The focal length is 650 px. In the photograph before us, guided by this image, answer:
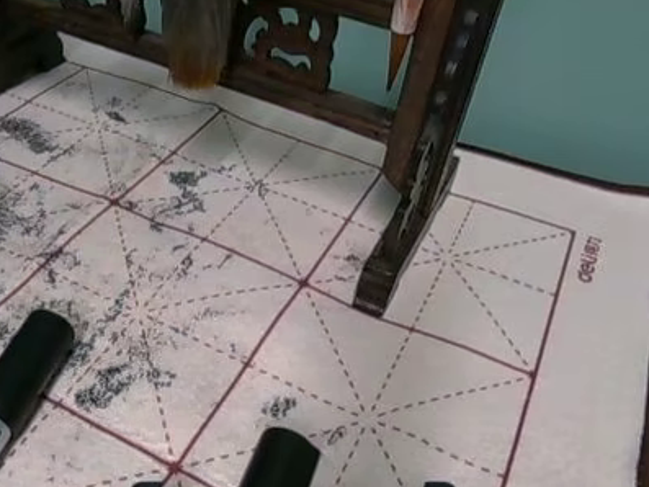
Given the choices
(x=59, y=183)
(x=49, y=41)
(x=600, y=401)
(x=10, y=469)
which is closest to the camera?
(x=10, y=469)

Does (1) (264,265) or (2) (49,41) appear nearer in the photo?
(1) (264,265)

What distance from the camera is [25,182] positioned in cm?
29.9

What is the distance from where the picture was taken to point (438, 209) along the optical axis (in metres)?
0.316

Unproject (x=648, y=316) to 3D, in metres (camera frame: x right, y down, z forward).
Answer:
(0.135, 0.031, 0.280)

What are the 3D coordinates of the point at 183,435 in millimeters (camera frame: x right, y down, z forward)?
(-48, 65, 210)

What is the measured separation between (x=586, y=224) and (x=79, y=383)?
243 millimetres

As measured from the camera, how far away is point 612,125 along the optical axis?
34.5 cm

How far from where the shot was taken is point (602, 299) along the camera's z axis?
28.5 cm

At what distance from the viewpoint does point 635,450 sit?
0.228m

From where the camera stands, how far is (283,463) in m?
0.190

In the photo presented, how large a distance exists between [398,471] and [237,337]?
78 millimetres

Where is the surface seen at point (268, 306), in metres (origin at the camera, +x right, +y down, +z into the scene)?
(-0.023, 0.026, 0.259)

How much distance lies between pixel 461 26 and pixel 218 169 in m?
0.143

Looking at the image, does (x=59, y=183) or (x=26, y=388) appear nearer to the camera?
(x=26, y=388)

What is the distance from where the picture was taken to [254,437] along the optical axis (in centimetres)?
21.4

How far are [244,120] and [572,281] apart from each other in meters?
0.188

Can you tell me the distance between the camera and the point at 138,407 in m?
0.216

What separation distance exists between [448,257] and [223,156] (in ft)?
0.410

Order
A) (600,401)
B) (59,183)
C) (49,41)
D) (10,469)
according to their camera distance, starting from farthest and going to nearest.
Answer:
(49,41) → (59,183) → (600,401) → (10,469)

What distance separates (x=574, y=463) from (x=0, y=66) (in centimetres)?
33.7

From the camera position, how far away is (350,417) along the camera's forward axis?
0.225 meters

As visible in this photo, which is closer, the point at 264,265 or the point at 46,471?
the point at 46,471
